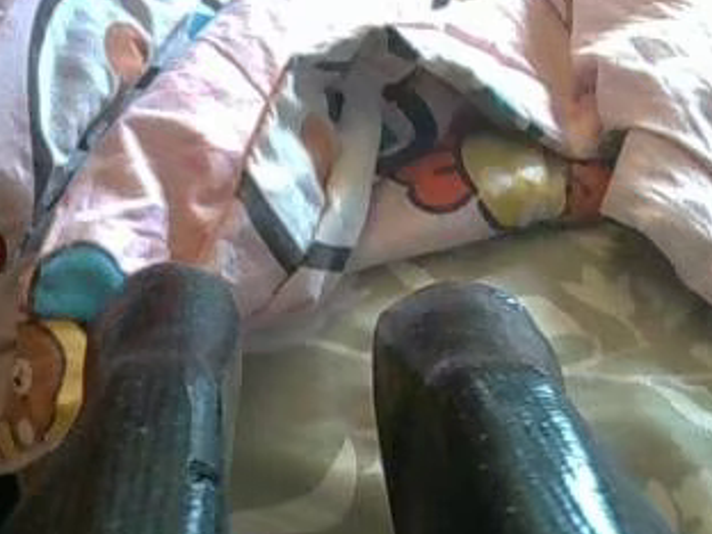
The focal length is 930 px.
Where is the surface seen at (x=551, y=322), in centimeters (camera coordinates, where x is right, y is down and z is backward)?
(7.9, 2.4, -39.5)

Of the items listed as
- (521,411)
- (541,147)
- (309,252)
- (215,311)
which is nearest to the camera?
(521,411)

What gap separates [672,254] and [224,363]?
0.333 metres

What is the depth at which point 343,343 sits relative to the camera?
1.252 ft

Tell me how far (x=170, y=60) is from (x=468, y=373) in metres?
0.383

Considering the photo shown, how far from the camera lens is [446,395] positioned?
0.240 feet

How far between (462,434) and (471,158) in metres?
0.354

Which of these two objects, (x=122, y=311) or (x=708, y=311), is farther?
(x=708, y=311)

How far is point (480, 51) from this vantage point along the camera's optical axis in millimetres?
438

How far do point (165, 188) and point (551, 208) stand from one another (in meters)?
0.170

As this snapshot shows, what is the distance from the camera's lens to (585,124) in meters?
0.439

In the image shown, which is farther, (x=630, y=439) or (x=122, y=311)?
(x=630, y=439)

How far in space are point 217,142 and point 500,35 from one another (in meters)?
0.175

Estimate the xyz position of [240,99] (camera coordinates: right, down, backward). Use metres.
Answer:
(-0.054, -0.077, -0.429)

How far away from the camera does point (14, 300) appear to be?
356 millimetres

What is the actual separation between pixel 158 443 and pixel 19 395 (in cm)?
29.2

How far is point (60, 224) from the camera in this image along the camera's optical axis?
35.3cm

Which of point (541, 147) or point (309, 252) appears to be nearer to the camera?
point (309, 252)

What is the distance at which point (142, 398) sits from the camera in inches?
2.72

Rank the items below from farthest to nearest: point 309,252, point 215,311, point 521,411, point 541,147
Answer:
point 541,147
point 309,252
point 215,311
point 521,411

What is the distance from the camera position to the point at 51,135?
38.2 cm

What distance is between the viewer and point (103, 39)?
16.46 inches

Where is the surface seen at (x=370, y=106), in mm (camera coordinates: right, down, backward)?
(5, -69, -407)
